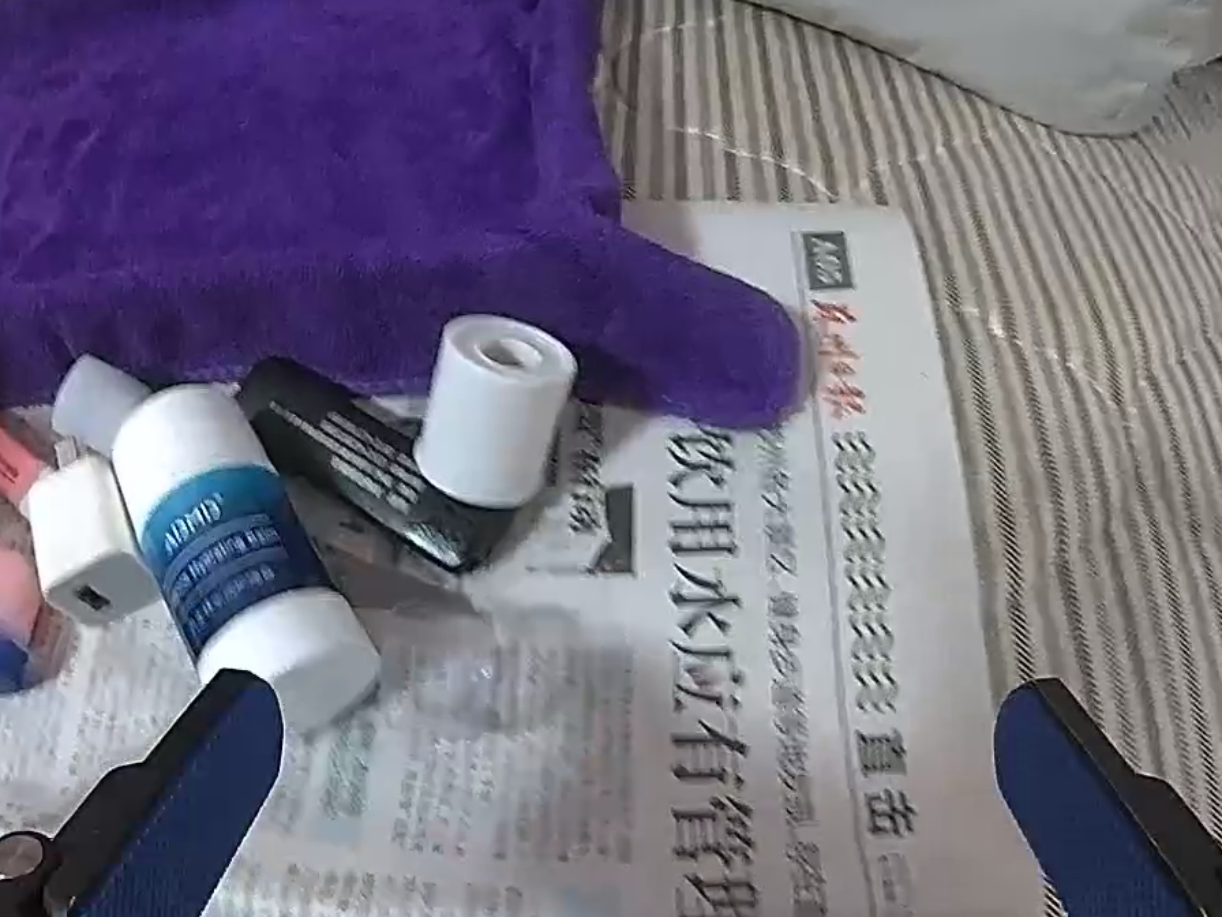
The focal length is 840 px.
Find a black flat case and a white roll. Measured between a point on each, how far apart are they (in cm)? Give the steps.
Black flat case: at (379, 474), depth ≈ 18.4 cm
White roll: at (495, 412), depth ≈ 17.0 cm
Offset in the image plane ≈ 3.3 cm
Depth offset = 18.4 - 17.0 = 1.4 cm
Straight-line distance = √(offset in the image plane² + depth offset²) = √(3.3² + 1.4²) = 3.6 cm
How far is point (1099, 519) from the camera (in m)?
0.195
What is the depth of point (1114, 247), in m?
0.247
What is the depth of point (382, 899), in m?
0.140
